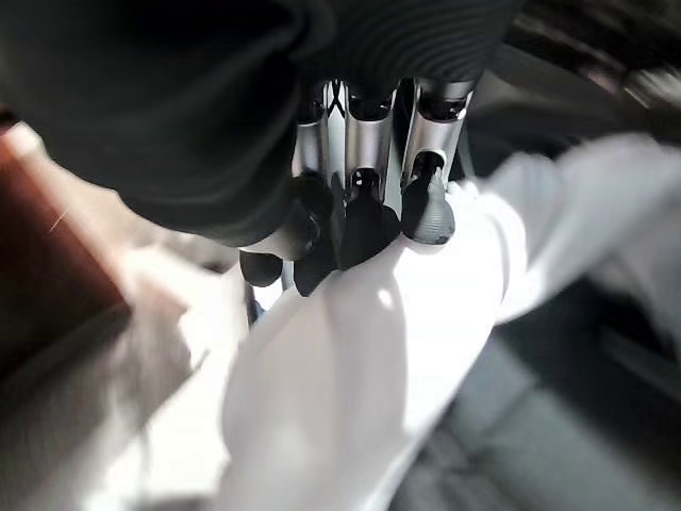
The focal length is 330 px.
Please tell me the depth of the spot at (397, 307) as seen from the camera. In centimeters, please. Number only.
10.8
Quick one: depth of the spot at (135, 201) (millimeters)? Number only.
63
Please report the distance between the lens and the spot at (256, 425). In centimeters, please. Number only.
10.7
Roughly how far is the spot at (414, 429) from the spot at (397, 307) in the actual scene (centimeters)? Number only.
3.8
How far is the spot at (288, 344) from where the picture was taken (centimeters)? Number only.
11.1
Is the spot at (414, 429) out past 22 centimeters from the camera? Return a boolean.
False
